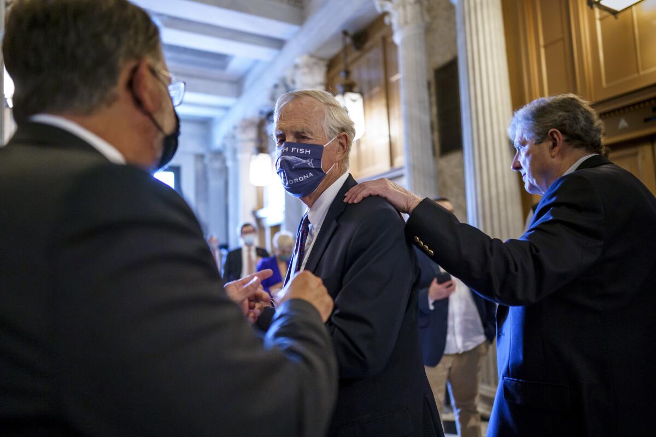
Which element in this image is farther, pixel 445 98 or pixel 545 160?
pixel 445 98

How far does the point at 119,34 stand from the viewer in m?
0.80

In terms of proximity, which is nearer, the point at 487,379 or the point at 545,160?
the point at 545,160

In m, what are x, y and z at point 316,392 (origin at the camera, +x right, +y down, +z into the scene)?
(-0.02, 0.27, 0.75)

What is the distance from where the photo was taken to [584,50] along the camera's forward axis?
4.59 meters

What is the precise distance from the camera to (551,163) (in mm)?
1834

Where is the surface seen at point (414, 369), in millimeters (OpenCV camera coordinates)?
(271, 472, 1523)

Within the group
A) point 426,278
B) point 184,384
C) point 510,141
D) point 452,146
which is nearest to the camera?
point 184,384

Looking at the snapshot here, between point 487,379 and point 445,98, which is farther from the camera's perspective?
point 445,98

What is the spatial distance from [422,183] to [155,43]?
19.0 ft

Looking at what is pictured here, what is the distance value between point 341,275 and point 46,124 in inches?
37.3

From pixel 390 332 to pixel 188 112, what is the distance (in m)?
14.4

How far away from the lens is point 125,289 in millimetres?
612

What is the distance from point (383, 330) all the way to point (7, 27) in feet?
3.54

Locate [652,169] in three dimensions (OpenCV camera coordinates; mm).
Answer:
(2817, -430, 4234)

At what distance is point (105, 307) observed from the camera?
1.99 ft

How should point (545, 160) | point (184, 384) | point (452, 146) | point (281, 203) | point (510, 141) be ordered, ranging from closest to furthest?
point (184, 384), point (545, 160), point (510, 141), point (452, 146), point (281, 203)

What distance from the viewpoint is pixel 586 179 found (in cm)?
159

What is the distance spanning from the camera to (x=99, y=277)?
1.98 feet

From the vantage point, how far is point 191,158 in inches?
628

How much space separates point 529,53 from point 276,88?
729cm

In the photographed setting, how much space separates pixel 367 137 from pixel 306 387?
316 inches

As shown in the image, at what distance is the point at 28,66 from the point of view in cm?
78
